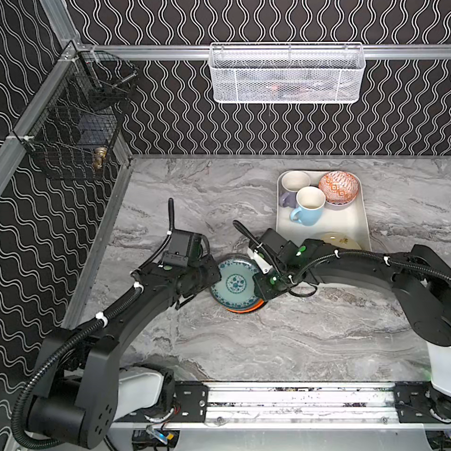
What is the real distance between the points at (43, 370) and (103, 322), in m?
0.084
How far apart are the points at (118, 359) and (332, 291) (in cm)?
59.7
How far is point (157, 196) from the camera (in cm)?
112.7
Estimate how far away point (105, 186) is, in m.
1.138
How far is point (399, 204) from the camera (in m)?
1.104
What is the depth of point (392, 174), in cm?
118.2
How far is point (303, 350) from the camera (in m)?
0.835
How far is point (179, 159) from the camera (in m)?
1.220
